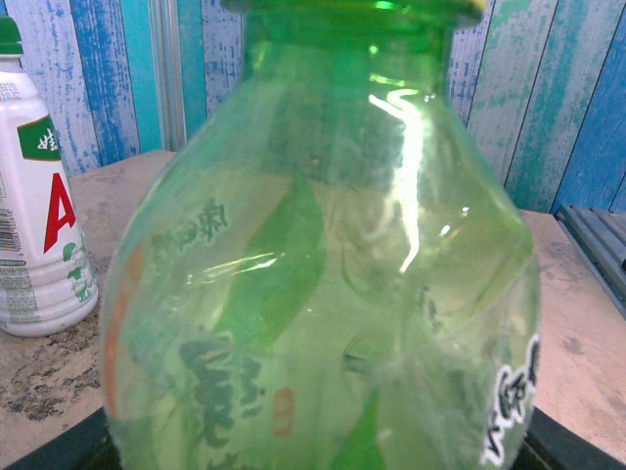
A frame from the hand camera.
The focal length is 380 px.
If you measured from the camera, how much farther would the spot at (542, 353) be than the spot at (38, 101)?
a: 0.105m
b: 0.063m
c: 0.037m
Answer:
b: 0.063m
Along the viewing direction, how far away is the white bottle located at (39, 215)?
a: 0.238m
b: 0.128m
Answer:
a: 0.238m
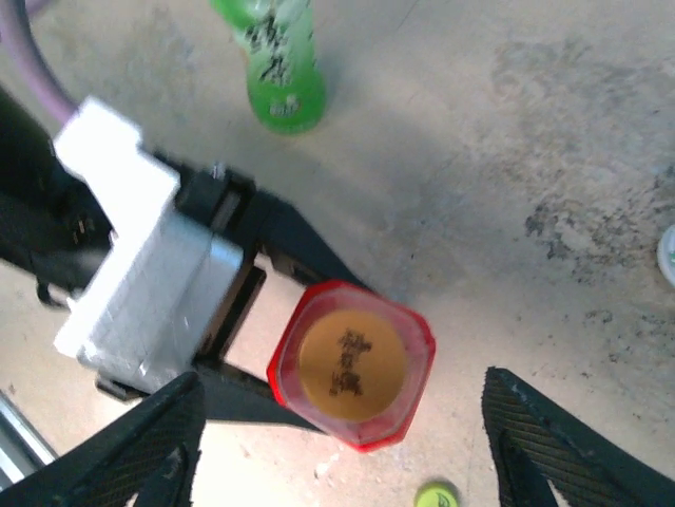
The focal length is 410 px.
If you measured from the camera, how much farther would the spot at (492, 275) be than the spot at (187, 236)?
a: 0.232m
b: 0.138m
c: 0.390m
d: 0.657m
Answer:
a: 0.232m
Along the viewing direction, how far away is the orange cap located at (351, 364)?
a: 0.793m
b: 0.209m
c: 0.107m
d: 0.407m
Answer:
c: 0.107m
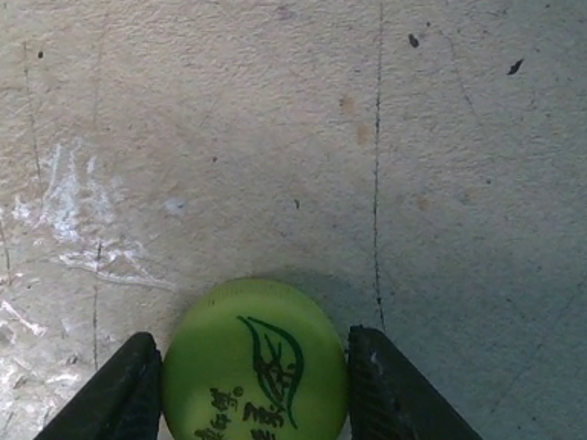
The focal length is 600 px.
Along the viewing direction, how far away is the yellow-green cap located at (256, 402)?
a: 0.093m
b: 0.061m
c: 0.040m
d: 0.141m
Answer:
a: 0.093m
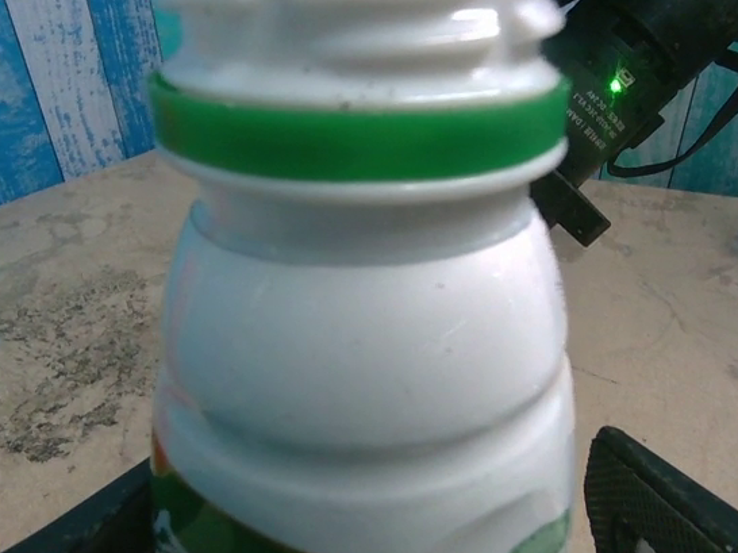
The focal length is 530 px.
Along the viewing direction, how far away is the spot at (731, 341)?
a: 0.162m
b: 0.636m
c: 1.261m
d: 0.321m
Answer:
d: 0.321m
